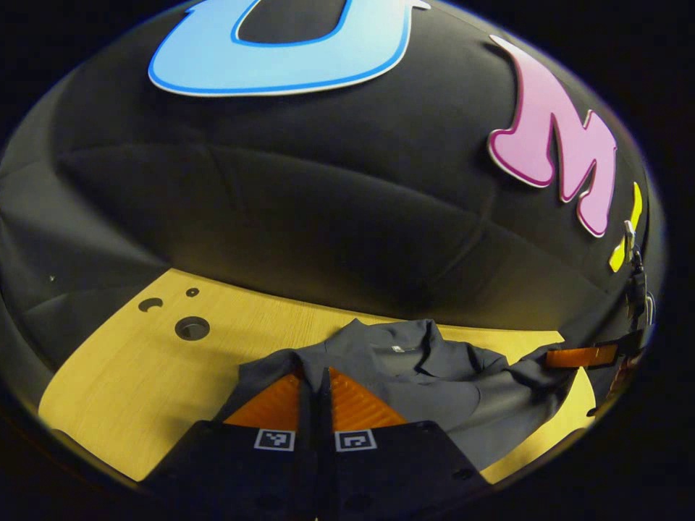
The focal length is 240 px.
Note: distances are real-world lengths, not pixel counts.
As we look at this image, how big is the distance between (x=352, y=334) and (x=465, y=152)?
301mm

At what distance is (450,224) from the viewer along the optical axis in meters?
0.259

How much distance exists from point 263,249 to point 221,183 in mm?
115

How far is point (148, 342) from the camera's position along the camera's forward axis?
0.210m

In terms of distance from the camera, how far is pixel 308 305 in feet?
1.285

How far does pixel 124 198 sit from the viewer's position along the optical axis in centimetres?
22.0

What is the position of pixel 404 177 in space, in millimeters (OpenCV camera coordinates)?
(61, -97, 223)

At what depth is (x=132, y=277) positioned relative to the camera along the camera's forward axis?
31.9 cm

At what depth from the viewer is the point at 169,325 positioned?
0.256m

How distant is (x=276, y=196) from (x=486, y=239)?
10.60 inches

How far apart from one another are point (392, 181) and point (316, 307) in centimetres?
26.9

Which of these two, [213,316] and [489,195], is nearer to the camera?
[489,195]

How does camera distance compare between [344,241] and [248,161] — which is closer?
[248,161]

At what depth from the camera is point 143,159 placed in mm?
185

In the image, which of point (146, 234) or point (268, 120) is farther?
point (146, 234)

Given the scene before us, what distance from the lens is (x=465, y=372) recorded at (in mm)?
307

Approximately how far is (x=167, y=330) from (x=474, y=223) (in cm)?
44.8

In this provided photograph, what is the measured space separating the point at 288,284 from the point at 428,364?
26.1 centimetres

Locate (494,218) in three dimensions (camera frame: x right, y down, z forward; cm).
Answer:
(19.0, -6.0, 24.9)

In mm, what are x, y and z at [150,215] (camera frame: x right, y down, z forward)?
(-293, -82, 250)

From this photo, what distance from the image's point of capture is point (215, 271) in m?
0.340
